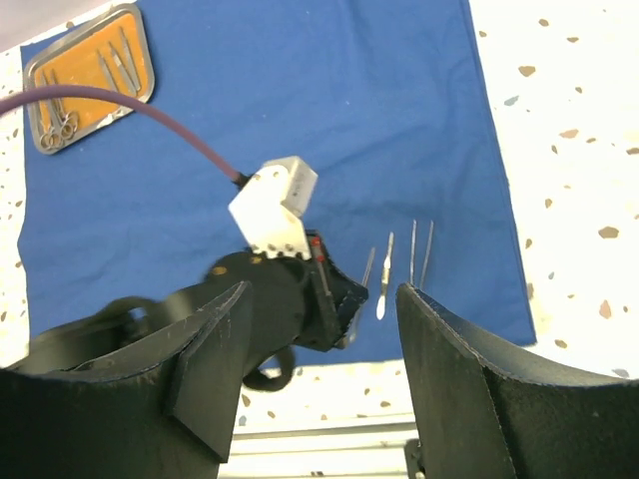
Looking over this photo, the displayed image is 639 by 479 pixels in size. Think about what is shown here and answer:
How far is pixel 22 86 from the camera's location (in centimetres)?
70.7

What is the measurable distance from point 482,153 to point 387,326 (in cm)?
22.6

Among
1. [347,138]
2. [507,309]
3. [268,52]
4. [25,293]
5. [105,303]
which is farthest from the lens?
[25,293]

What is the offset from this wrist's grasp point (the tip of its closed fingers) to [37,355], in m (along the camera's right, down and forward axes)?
(-0.147, 0.038, 0.049)

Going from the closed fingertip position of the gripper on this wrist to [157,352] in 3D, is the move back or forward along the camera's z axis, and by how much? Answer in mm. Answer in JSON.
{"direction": "back", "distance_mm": 67}

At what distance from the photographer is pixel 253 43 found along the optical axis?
1.830 ft

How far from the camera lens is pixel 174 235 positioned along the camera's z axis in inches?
21.95

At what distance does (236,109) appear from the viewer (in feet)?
1.817

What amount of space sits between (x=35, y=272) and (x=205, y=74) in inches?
16.91

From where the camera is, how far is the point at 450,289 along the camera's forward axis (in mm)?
436

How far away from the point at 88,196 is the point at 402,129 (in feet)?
1.636

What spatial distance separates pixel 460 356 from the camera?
8.0cm

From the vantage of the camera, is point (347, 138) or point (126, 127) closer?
point (347, 138)

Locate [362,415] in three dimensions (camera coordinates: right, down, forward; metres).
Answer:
(0.042, 0.201, 0.463)

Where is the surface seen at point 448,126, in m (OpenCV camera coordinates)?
(0.142, -0.140, 0.459)

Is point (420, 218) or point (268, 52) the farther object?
point (268, 52)

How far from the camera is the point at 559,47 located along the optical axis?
0.437 meters

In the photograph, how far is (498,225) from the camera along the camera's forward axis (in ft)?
1.407

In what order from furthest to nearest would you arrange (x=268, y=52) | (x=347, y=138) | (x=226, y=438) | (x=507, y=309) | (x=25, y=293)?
(x=25, y=293) > (x=268, y=52) > (x=347, y=138) > (x=507, y=309) > (x=226, y=438)

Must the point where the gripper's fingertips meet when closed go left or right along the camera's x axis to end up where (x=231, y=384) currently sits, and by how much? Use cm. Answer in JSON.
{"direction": "left", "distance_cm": 2.7}

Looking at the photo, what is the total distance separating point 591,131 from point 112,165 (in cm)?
65.3

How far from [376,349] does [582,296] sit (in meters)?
0.226

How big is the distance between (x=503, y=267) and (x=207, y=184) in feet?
1.303

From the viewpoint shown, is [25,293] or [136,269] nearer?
[136,269]

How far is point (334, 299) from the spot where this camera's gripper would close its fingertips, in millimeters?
200

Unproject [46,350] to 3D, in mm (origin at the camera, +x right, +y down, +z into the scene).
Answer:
(-145, 54, 200)

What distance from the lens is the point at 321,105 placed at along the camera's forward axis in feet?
1.683
